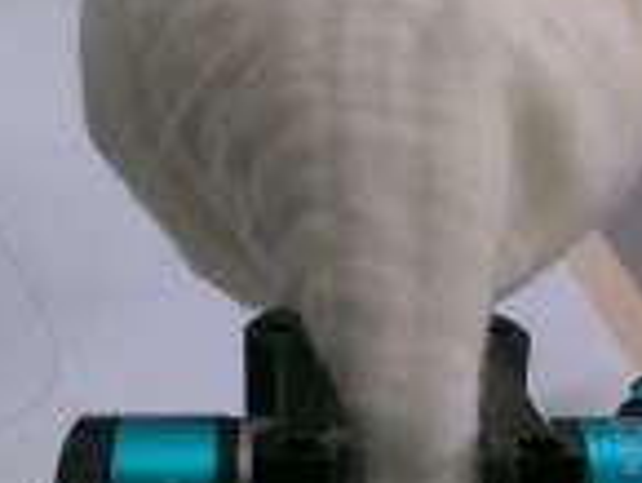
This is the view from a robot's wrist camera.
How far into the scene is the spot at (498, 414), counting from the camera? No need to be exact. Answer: Around 9 cm
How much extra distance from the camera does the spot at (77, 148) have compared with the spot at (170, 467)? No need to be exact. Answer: Around 29 cm
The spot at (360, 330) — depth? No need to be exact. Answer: Around 9 cm
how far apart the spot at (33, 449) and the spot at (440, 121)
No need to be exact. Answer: Around 23 cm
